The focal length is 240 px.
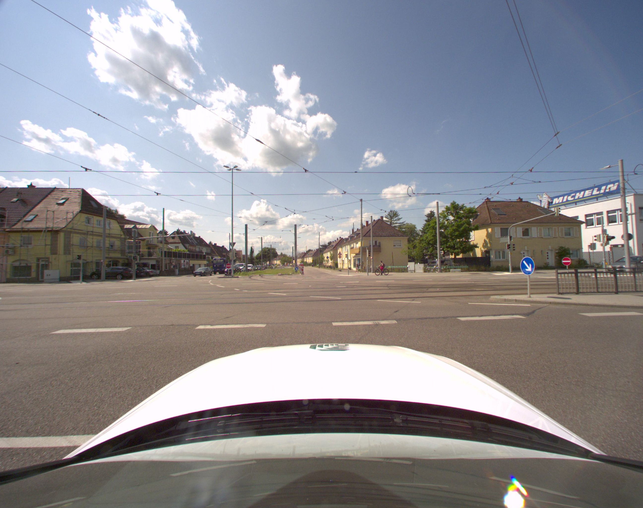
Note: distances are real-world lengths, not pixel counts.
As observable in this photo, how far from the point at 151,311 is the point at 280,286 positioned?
7.95 m

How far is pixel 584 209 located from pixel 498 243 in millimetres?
23229

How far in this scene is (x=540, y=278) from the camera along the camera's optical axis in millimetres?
16418

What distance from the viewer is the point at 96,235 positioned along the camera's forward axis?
34013mm

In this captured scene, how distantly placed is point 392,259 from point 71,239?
156 ft

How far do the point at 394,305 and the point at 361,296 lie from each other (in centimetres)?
246

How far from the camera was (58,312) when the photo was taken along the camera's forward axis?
25.7 feet

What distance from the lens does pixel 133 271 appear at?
99.9ft

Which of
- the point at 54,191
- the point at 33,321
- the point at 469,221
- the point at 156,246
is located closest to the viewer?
the point at 33,321

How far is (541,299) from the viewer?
290 inches

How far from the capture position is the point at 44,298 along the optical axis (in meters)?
11.9

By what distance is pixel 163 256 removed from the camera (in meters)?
40.1

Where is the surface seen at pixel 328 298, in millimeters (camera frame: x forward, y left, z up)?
(9591, -89, -1803)

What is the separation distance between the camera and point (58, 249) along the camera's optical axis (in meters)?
29.2

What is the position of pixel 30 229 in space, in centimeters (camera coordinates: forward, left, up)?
(2847, 3499, 274)

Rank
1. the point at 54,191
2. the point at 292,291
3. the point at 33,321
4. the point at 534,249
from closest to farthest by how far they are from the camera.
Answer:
the point at 33,321 < the point at 292,291 < the point at 534,249 < the point at 54,191

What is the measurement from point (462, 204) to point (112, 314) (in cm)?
3397

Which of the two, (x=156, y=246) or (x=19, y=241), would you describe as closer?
(x=19, y=241)

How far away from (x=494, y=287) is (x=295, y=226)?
34892mm

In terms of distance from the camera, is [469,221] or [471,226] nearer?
[469,221]

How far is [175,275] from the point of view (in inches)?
1673

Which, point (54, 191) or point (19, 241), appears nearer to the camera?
point (19, 241)

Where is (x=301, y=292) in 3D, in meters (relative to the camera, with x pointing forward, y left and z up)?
(11.79, 1.20, -1.93)
